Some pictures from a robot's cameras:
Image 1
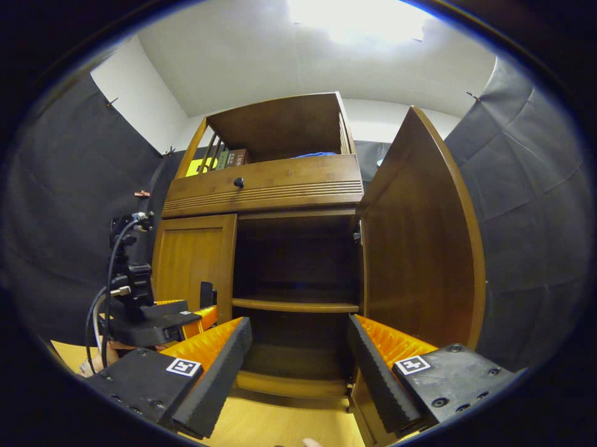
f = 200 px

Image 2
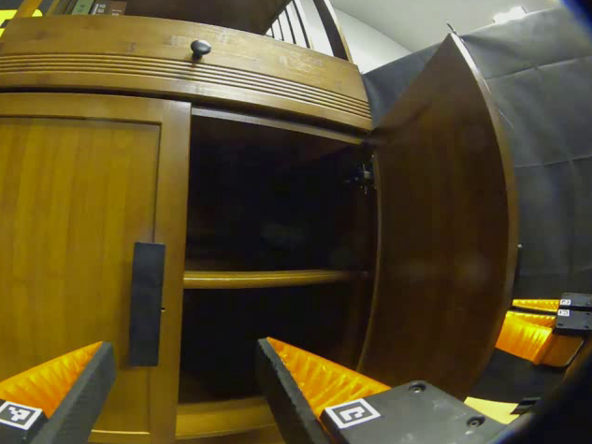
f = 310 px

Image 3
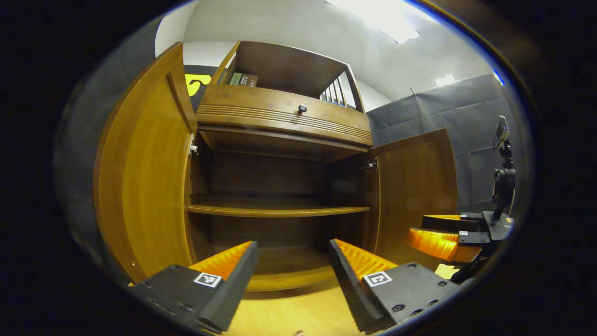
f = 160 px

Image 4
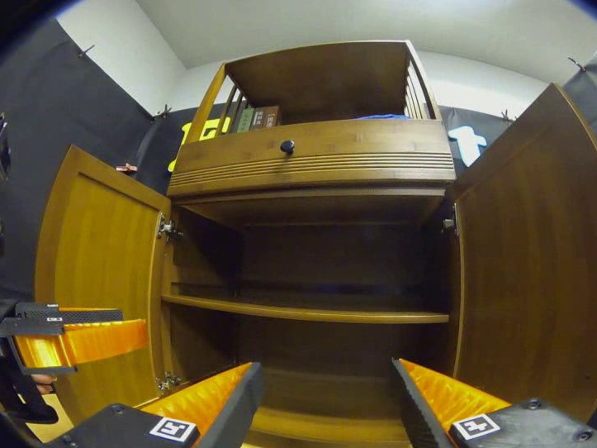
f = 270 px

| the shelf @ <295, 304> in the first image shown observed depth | 0.394 metres |
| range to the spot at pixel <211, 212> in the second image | 0.655 metres |
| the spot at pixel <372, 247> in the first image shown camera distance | 0.296 metres |
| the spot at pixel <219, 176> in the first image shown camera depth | 0.508 metres |
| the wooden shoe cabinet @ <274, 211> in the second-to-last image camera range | 0.366 metres |
